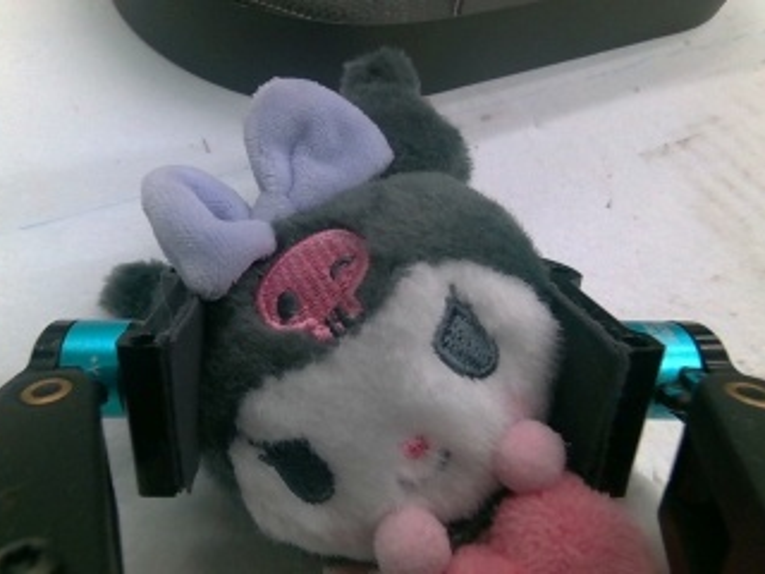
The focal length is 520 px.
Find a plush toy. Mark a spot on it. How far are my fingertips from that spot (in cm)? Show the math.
Where the fingertips would meet: pixel (362, 321), depth ~ 11.4 cm
Plush toy: pixel (369, 281), depth ~ 7.9 cm
Ahead = object depth - fingertip depth = 7.9 - 11.4 = -3.5 cm
Right of the fingertips ~ -0.2 cm
Down from the fingertips ~ -0.8 cm
Distance = sqrt(ahead**2 + right**2 + down**2) = sqrt((-3.5)**2 + (-0.2)**2 + (-0.8)**2) = 3.6 cm
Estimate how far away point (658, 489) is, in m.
0.103
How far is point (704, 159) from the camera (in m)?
0.183
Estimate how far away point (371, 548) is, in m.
0.077
